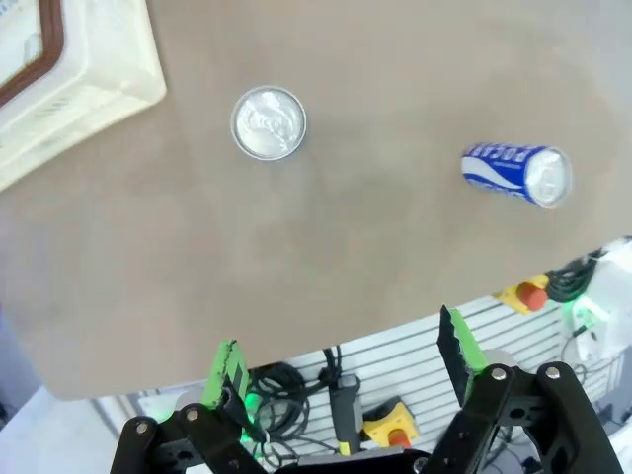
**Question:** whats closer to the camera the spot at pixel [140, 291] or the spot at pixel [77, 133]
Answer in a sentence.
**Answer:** Depth-wise, of the spot at pixel [140, 291] and the spot at pixel [77, 133], the nearer is the spot at pixel [77, 133].

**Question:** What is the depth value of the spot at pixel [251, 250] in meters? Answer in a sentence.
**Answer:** Seen from the camera, the spot at pixel [251, 250] lies at a depth of 0.391m.

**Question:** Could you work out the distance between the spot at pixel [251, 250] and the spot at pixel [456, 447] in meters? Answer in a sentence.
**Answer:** A straight line from the spot at pixel [251, 250] to the spot at pixel [456, 447] would be 0.341m long.

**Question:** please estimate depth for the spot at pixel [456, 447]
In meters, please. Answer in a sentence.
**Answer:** From the viewpoint of this photo, the spot at pixel [456, 447] is 0.068m away.

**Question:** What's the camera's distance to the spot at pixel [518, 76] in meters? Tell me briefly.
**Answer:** The camera depth at the spot at pixel [518, 76] is 0.354m.

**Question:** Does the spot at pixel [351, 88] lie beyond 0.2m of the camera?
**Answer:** Yes.

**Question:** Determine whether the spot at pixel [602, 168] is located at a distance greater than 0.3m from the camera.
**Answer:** Yes.

